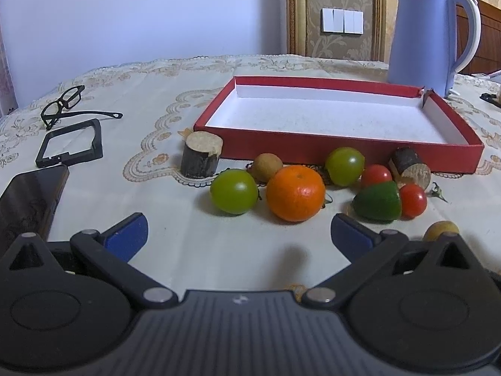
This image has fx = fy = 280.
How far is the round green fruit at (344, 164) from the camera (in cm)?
23.8
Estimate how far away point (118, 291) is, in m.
0.060
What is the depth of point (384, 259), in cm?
7.3
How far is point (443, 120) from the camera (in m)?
0.311
